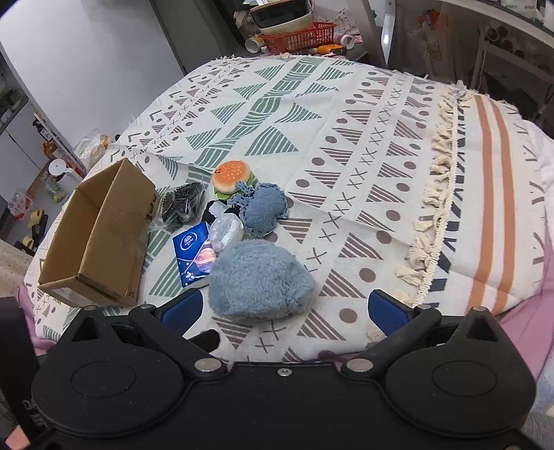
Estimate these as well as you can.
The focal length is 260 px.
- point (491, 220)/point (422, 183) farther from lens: Point (422, 183).
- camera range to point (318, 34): 54.8 centimeters.
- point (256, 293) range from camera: 20.9 centimeters.
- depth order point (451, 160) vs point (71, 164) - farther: Point (71, 164).
